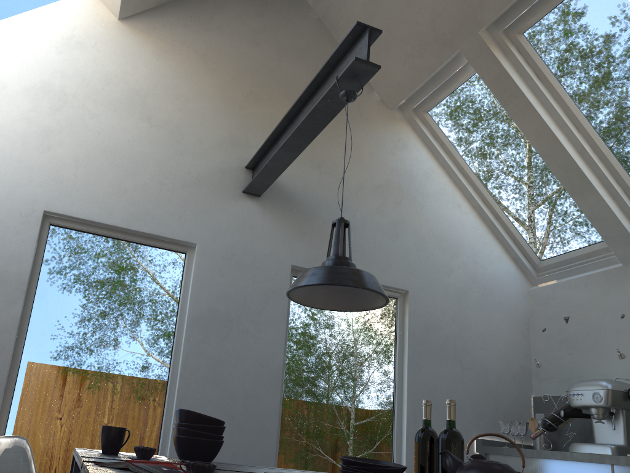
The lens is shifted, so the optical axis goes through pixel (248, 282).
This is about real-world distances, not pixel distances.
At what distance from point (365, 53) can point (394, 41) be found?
1887 mm

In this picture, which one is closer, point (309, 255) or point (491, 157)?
point (309, 255)

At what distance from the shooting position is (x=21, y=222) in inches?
129

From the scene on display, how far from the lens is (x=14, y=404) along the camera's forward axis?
312cm

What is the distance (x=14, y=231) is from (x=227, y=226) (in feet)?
4.45

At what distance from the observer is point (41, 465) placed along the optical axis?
3089 mm

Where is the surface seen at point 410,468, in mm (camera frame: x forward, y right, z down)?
(3766, 1117, 1299)

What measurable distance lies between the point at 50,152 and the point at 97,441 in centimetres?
182

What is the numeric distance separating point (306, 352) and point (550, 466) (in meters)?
1.68

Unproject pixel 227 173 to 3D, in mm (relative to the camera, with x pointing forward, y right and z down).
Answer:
(3822, -142, -774)

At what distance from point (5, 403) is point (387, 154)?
10.9 ft

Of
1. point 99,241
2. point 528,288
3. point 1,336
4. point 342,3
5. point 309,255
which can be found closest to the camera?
point 1,336

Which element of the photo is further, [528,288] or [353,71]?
[528,288]

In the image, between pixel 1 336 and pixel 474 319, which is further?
pixel 474 319

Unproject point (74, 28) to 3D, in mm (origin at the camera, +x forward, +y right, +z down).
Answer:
(3683, -1175, -1736)

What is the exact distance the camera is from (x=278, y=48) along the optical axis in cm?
423

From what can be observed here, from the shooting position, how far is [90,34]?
12.2 ft

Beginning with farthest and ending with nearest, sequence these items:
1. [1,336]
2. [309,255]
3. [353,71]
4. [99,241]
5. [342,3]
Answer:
[342,3]
[309,255]
[99,241]
[1,336]
[353,71]

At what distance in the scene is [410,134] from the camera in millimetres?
4479

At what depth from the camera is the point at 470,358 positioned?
4.16 meters

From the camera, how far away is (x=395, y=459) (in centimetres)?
381

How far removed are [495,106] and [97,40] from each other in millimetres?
2893

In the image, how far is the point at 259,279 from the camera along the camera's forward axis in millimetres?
3716
